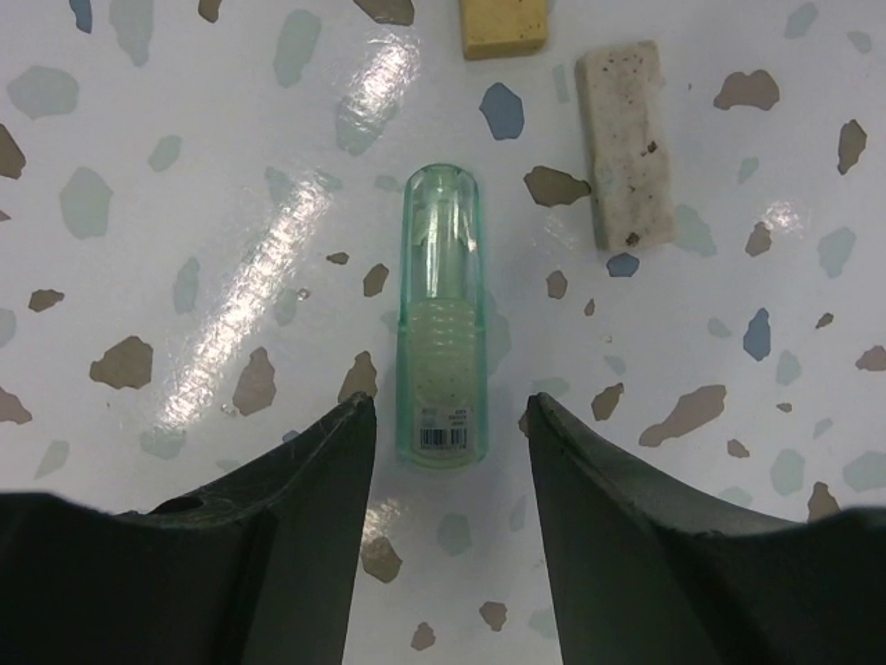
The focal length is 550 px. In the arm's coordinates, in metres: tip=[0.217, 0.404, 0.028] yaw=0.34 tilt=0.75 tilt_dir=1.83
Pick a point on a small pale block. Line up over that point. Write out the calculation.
Small pale block: pixel (619, 76)
Where the gripper would land: (448, 404)
Offset right in the image ~ 0.046 m
Offset up in the image ~ 0.089 m
Image right, in the arm's axes = (cos(yaw), sin(yaw)) = (cos(0.34), sin(0.34)) = (0.943, 0.333)
Image up, in the arm's axes = (-sin(yaw), cos(yaw)) = (-0.333, 0.943)
Move = offset right * image right + offset up * image up = 0.046 * (0.943, 0.333) + 0.089 * (-0.333, 0.943) = (0.014, 0.099) m
New position = tip + move = (0.217, 0.404) + (0.014, 0.099) = (0.231, 0.503) m
Length of the move = sqrt(0.014**2 + 0.099**2) = 0.100 m
Already lined up (within 0.02 m)? 0.100 >= 0.02, so no
